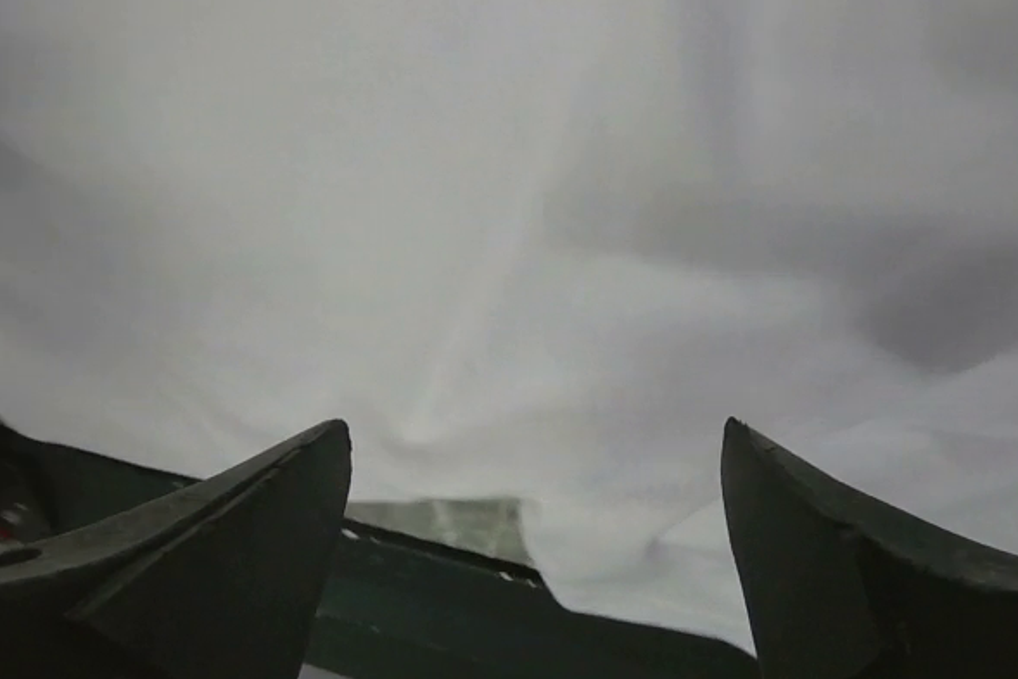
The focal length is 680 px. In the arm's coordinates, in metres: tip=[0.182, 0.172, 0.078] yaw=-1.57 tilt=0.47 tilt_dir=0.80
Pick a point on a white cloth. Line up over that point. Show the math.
White cloth: pixel (533, 211)
Going straight down, the gripper lands at: (623, 298)
Offset right in the image ≈ -0.029 m
Offset up in the image ≈ 0.024 m
Image right, in the arm's axes = (cos(yaw), sin(yaw)) = (cos(-1.57), sin(-1.57)) = (0.001, -1.000)
Image up, in the arm's axes = (-sin(yaw), cos(yaw)) = (1.000, 0.001)
Move = offset right * image right + offset up * image up = -0.029 * (0.001, -1.000) + 0.024 * (1.000, 0.001) = (0.024, 0.029) m
Target = tip + move = (0.182, 0.172) + (0.024, 0.029) = (0.206, 0.201) m
Length of the move = sqrt(0.024^2 + 0.029^2) = 0.038 m
Already lined up (within 0.02 m)? 0.038 >= 0.02, so no
